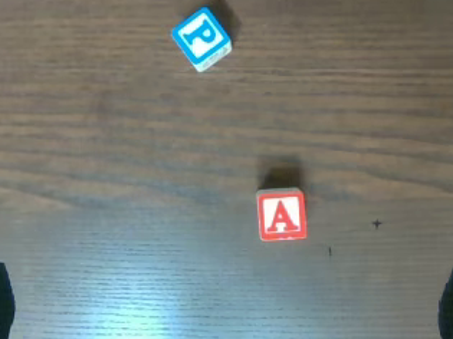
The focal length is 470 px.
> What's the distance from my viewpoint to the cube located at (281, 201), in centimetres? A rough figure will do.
30 cm
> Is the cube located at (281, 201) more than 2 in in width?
no
